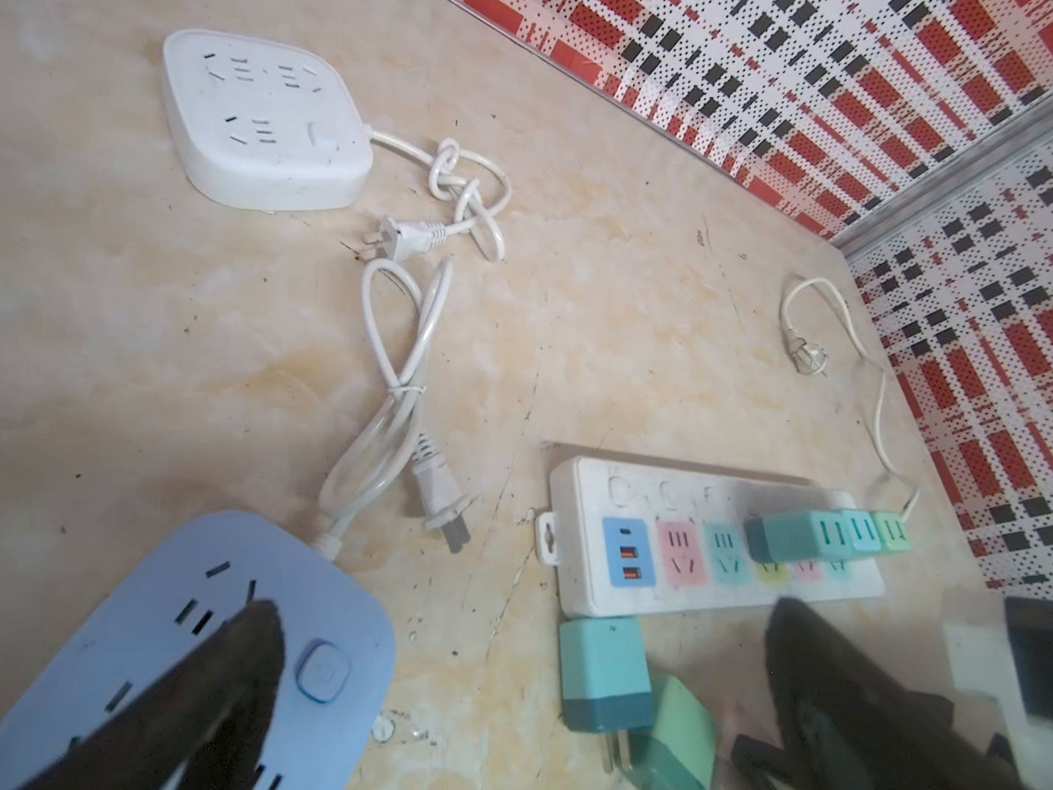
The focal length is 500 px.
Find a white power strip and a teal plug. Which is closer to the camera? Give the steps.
White power strip: at (642, 534), depth ≈ 28.6 cm
Teal plug: at (608, 699), depth ≈ 23.6 cm
Compare the depths: 23.6 < 28.6
Closer to the camera: teal plug
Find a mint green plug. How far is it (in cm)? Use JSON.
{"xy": [671, 749], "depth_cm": 24.1}
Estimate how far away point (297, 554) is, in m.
0.191
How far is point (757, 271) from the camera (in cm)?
60.1
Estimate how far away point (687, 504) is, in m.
0.318
